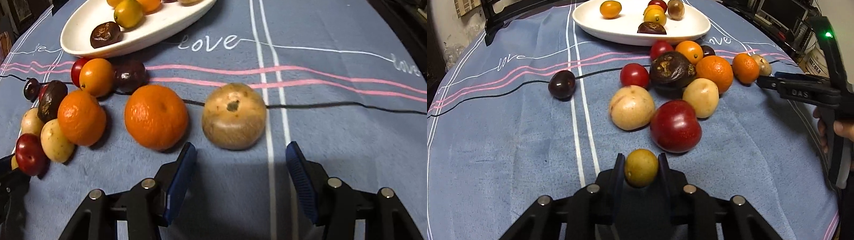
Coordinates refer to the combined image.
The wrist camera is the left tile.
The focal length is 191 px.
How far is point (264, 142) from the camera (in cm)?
12.8
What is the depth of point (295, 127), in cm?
13.2
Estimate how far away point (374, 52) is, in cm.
17.9
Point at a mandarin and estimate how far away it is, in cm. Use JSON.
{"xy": [156, 116], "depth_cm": 10.4}
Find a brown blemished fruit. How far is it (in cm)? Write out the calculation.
Position in the image: (233, 116)
Edge pixels: (233, 82), (233, 149)
Apparent size = 149 - 82 = 67 px
Physical size ~ 4.4 cm
Distance = focal length * physical size / apparent size = 191 * 4.4 / 67 = 12.5 cm
